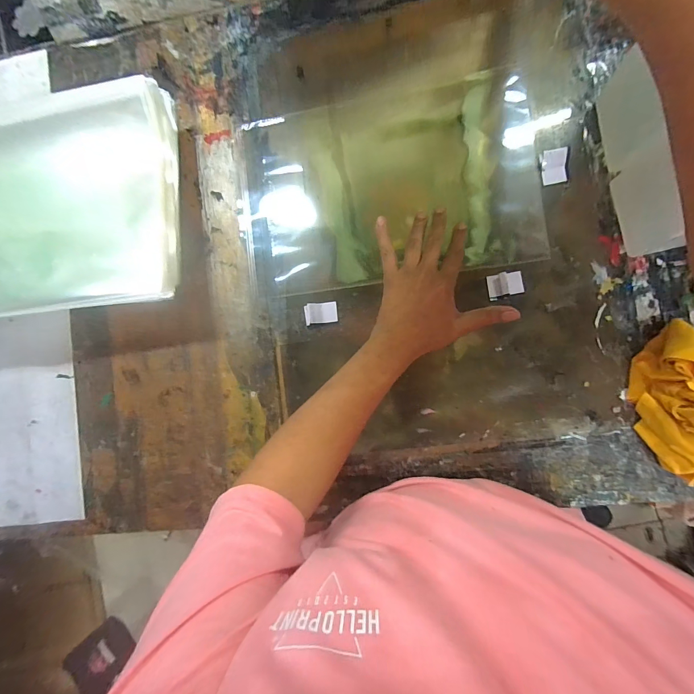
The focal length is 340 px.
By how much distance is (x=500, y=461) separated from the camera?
405 mm

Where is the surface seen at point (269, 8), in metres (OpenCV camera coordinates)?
(-0.108, -0.473, 0.475)

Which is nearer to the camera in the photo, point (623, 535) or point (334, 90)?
point (334, 90)

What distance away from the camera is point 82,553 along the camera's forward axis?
1418 mm

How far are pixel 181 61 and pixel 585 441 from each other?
742 mm

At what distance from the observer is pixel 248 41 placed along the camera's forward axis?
0.478 m

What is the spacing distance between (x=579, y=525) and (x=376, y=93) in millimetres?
534

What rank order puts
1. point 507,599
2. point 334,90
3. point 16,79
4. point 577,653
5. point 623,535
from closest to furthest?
point 577,653 < point 507,599 < point 334,90 < point 16,79 < point 623,535

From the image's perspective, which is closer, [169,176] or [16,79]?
[169,176]

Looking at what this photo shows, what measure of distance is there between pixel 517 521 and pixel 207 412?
0.385 m

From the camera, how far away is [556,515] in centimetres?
27.5

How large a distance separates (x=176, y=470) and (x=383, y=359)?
1.088ft

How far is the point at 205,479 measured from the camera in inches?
18.00

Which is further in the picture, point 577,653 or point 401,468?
point 401,468

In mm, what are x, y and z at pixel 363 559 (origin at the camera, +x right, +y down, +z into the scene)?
(12, 156, 249)

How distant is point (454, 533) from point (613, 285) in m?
0.335

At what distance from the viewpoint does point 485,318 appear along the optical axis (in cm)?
38.5

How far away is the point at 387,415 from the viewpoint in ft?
1.953

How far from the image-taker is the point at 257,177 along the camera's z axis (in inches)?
18.41

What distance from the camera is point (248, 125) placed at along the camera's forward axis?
0.472 m

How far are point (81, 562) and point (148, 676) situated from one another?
171.3 centimetres

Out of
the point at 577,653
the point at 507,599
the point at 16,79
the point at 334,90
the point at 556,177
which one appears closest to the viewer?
the point at 577,653

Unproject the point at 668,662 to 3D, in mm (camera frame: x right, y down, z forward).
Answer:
(150, 148, 158)
